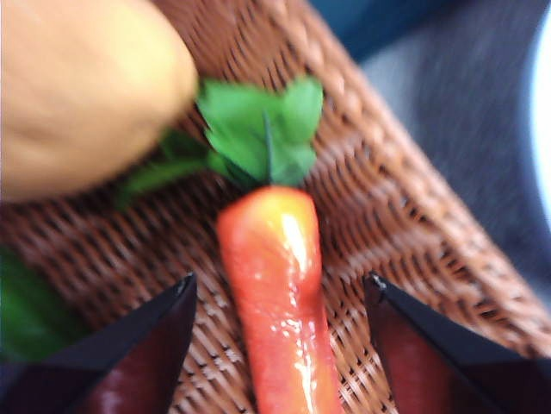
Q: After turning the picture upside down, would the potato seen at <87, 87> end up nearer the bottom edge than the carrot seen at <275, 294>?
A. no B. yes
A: B
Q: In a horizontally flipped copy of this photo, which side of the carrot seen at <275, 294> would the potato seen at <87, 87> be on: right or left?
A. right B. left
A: A
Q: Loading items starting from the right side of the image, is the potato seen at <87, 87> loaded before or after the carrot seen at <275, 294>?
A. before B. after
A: B
